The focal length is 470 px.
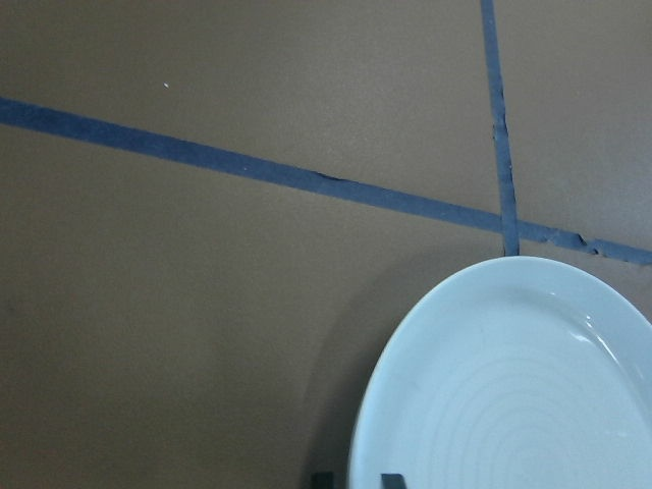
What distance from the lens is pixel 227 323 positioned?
169mm

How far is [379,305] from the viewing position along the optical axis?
0.196m

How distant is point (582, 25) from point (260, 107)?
0.249 meters

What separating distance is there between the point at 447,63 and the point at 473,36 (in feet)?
0.105

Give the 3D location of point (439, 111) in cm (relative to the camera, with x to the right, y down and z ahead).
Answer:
(5.7, -6.9, 24.1)

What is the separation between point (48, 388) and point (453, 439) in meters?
0.146

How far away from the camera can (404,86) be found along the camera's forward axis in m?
0.237

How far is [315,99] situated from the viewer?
0.699 ft

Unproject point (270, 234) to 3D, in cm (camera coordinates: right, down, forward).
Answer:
(-2.2, -0.5, 18.5)

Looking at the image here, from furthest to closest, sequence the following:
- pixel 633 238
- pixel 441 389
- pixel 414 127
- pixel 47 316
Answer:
pixel 633 238 > pixel 414 127 > pixel 441 389 > pixel 47 316

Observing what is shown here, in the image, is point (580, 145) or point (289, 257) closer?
point (289, 257)

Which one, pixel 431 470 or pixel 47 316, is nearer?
pixel 47 316

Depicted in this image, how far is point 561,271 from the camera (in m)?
0.218

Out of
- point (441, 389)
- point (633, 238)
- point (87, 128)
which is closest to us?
point (87, 128)

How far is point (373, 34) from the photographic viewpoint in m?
0.239

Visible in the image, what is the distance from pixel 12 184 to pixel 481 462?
20.0 cm

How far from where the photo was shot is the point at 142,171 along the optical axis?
17.3cm

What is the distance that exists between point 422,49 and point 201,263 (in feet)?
0.541

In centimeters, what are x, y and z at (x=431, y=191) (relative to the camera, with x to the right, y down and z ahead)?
(4.9, -2.7, 22.3)

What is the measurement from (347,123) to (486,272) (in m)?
0.090

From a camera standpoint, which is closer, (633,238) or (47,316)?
(47,316)

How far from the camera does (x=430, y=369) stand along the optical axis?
0.628ft

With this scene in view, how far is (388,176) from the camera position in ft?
0.709
